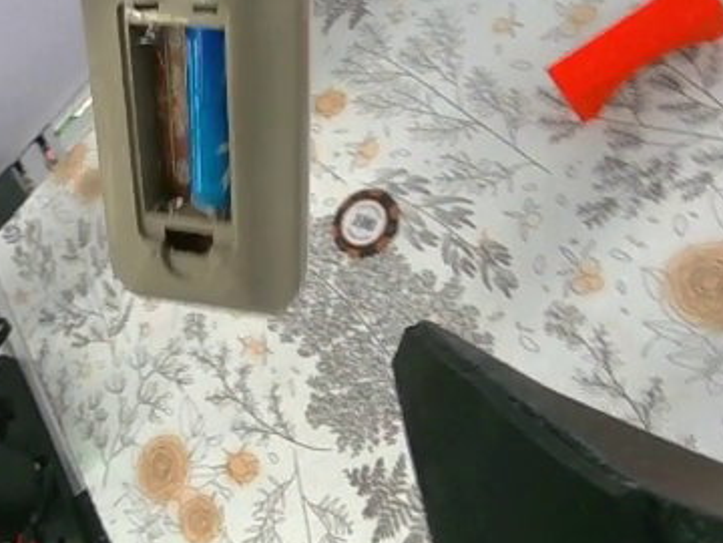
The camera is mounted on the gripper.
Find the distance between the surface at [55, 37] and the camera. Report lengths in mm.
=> It's about 676 millimeters away.
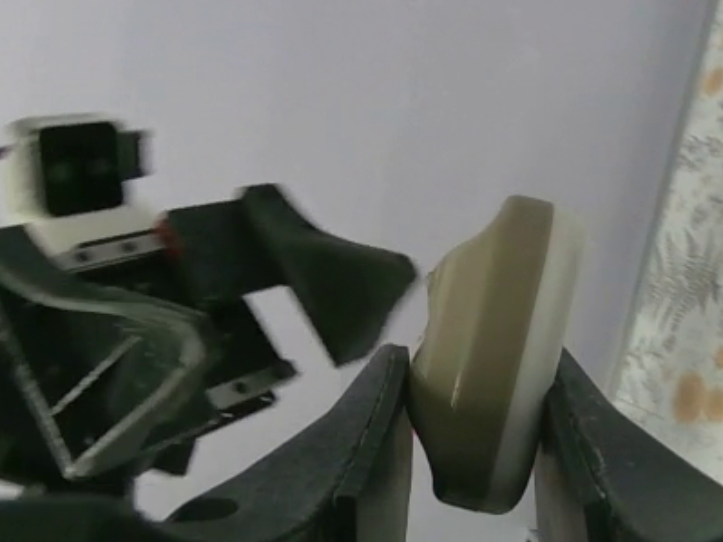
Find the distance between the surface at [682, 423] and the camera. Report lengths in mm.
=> It's about 641 millimeters away.
